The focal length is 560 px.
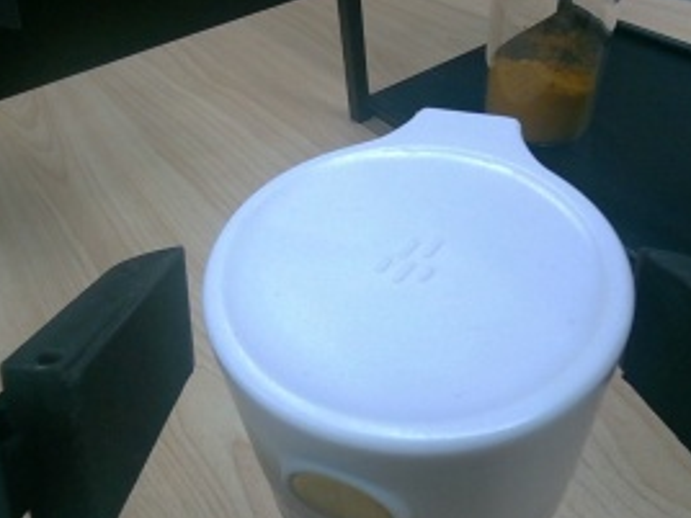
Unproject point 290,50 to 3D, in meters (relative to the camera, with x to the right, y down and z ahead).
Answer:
(-0.055, -0.207, 0.551)

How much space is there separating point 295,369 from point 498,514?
0.033m

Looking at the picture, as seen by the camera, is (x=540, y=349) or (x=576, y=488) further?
(x=576, y=488)

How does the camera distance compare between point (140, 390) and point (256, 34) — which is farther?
point (256, 34)

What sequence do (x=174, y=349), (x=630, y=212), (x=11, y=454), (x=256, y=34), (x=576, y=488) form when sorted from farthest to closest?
(x=256, y=34)
(x=630, y=212)
(x=576, y=488)
(x=174, y=349)
(x=11, y=454)

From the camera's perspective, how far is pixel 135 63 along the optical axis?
1.864 ft

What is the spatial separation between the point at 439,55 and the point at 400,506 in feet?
1.586

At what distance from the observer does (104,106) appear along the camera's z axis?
503mm

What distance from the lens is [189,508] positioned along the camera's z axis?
0.229 metres

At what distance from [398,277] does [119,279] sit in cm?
4.3

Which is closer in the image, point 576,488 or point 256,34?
point 576,488

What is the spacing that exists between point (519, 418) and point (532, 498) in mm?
12

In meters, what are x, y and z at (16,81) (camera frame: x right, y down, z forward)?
(-0.346, -0.188, 0.590)

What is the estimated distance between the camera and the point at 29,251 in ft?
1.189

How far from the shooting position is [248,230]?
0.293ft

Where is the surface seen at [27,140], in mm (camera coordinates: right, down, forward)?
(-267, -100, 472)

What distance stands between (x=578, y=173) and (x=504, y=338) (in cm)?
30.3

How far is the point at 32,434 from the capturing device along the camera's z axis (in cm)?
6.9

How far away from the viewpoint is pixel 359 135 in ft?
1.384

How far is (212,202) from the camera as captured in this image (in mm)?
380

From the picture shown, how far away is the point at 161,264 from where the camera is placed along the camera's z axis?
9.2cm

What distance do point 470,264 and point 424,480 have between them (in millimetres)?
31

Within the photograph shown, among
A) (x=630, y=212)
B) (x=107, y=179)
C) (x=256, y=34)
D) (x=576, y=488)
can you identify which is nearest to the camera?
(x=576, y=488)
